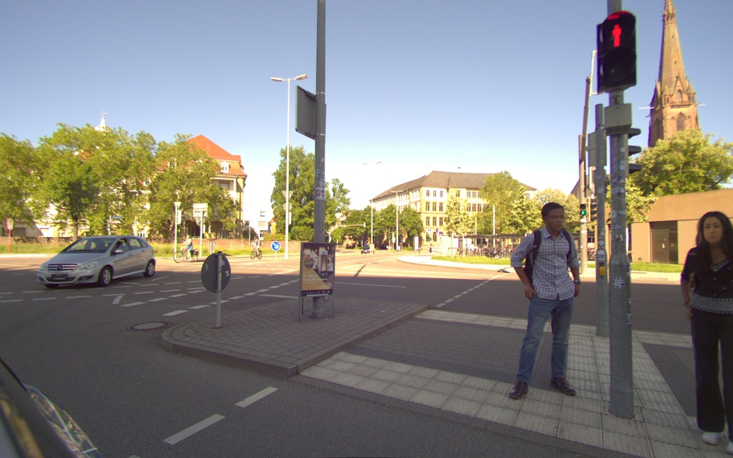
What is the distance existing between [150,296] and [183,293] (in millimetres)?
813

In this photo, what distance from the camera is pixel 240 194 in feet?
257

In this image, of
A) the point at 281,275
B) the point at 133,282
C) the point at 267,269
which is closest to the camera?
the point at 133,282

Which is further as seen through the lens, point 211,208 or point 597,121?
point 211,208

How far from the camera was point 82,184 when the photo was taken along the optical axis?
40877 millimetres

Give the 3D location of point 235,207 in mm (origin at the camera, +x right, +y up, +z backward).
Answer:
(-22690, 3544, -69104)

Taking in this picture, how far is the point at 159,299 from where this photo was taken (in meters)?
9.50

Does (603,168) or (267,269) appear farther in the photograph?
(267,269)

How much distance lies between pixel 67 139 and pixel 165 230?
59.3ft

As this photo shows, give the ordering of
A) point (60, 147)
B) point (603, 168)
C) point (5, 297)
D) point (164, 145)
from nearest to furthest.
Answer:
point (603, 168) < point (5, 297) < point (60, 147) < point (164, 145)

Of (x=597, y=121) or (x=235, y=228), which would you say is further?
(x=235, y=228)

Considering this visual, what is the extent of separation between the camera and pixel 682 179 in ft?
201

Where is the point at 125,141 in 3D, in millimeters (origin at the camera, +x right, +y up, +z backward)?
(-37419, 13364, -60441)

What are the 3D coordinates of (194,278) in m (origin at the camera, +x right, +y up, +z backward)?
(-6.31, -1.88, -14.47)

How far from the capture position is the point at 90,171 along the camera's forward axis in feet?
150

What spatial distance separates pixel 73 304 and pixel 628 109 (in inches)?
426

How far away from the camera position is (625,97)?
3031 millimetres

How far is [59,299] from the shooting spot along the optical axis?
31.2 ft

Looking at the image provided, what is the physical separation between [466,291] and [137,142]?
63654 millimetres

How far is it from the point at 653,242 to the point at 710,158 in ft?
155

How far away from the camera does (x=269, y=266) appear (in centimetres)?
2036

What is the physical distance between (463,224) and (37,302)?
114 feet

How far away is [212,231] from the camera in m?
76.1
